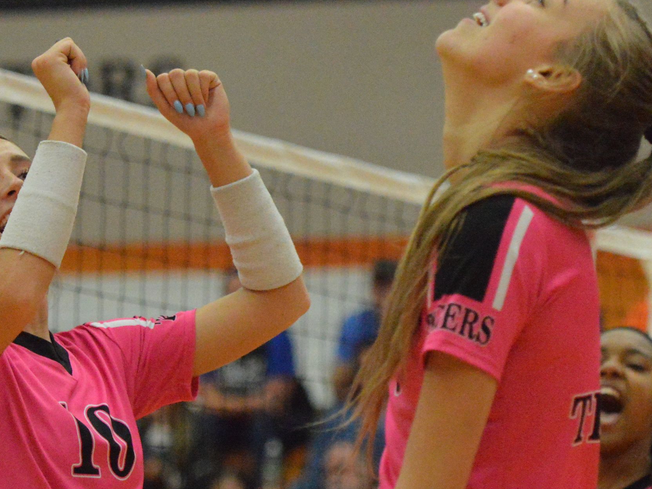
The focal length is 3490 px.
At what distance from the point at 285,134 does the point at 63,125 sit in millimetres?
18145

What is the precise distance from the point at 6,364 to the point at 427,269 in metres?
1.24

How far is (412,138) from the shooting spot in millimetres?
23228

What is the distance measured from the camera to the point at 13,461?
17.6ft

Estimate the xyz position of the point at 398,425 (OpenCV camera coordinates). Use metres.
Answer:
(0.09, 0.24, 4.54)

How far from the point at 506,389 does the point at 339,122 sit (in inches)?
751

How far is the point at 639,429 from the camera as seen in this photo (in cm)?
729

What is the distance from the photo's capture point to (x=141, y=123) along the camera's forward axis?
359 inches

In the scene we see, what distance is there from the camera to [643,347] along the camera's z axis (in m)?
7.59

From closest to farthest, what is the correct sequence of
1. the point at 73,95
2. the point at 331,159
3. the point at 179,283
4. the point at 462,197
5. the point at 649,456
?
the point at 462,197, the point at 73,95, the point at 649,456, the point at 331,159, the point at 179,283

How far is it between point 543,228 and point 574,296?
0.13m

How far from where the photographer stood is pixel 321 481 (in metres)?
15.7

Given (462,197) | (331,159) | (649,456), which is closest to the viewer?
(462,197)

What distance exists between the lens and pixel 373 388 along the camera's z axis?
15.1 ft

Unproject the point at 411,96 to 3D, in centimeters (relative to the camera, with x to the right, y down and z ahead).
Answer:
(57, -98, 2316)

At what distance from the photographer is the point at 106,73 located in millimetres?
23497

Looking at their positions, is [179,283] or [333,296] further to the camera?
[179,283]

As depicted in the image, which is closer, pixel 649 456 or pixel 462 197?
pixel 462 197

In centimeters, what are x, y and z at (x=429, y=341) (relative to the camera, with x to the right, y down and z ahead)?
(12, 12, 423)

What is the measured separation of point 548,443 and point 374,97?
18922 millimetres

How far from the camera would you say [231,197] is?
5765mm

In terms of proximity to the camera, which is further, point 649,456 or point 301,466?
point 301,466

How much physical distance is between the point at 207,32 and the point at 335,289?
2763mm
